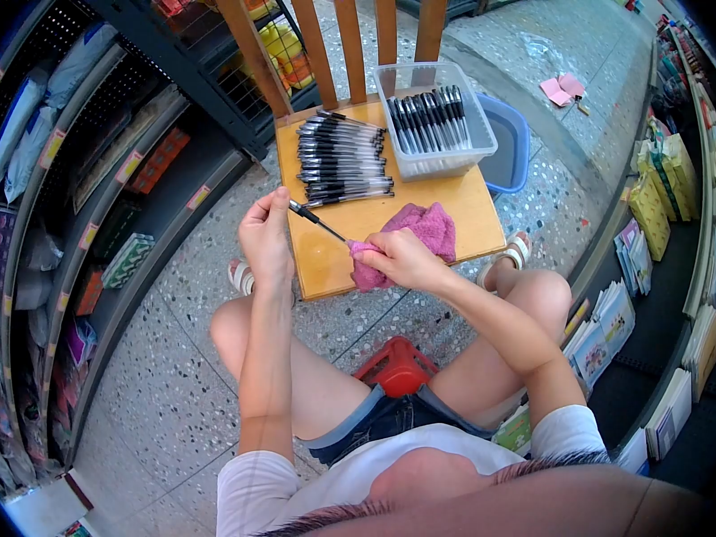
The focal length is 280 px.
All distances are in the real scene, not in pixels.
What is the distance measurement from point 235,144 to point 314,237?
452mm

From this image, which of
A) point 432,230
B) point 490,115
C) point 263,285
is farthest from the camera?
point 490,115

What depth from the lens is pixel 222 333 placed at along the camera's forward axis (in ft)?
1.230

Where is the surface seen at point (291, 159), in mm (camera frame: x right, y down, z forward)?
(-121, -201, 467)

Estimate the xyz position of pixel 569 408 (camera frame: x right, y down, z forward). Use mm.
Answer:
(236, 154, 207)

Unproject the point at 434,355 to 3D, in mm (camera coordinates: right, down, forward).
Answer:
(242, 275, 816)

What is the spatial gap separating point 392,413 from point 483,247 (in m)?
0.347

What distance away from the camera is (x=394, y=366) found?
2.170 feet

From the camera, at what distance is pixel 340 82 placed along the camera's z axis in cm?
50.7

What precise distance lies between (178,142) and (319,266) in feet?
2.263

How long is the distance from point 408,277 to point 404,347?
478 millimetres

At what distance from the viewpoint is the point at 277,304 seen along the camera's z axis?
326 millimetres

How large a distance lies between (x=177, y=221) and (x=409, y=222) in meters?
0.756

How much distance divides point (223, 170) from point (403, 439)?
85.1 centimetres

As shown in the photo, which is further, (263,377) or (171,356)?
(171,356)

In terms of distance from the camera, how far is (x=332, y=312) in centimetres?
84.1

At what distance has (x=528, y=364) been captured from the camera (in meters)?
0.312

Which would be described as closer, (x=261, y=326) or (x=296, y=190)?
(x=261, y=326)

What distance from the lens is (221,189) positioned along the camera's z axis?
2.858 feet

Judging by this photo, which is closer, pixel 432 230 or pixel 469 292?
pixel 469 292

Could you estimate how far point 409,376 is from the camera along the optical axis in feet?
2.052

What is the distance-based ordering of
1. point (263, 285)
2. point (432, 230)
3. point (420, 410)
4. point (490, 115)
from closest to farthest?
point (263, 285) → point (432, 230) → point (420, 410) → point (490, 115)

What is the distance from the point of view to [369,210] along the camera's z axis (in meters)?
0.456
